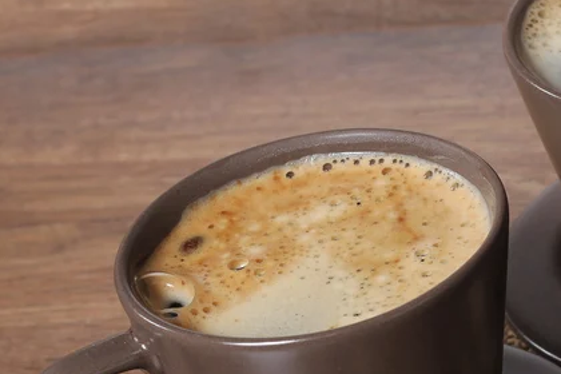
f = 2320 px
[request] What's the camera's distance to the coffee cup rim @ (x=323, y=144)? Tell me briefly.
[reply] 517 mm, roughly.
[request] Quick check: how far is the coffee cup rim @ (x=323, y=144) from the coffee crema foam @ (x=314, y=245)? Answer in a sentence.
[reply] I get 33 mm.
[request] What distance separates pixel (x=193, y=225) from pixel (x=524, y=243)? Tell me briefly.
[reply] 101 mm
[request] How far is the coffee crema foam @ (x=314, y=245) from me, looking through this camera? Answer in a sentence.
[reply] The depth is 494 mm.
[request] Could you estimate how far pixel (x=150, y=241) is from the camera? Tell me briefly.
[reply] 503 mm, roughly.
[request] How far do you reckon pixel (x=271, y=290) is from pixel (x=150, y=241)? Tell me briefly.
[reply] Close to 35 mm.
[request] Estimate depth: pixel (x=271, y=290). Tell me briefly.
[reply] Somewhere near 485 mm.
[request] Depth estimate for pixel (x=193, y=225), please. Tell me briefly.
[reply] 509 mm or so.
